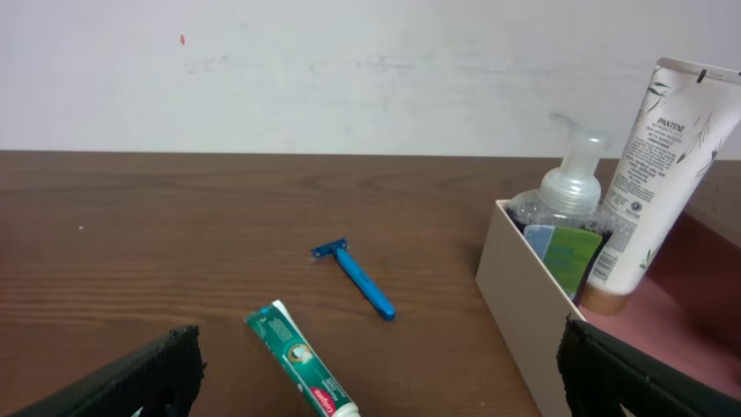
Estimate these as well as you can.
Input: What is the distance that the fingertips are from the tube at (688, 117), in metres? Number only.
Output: 0.285
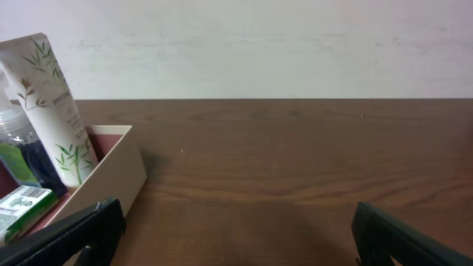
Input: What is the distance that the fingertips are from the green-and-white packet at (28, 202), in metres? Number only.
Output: 0.327
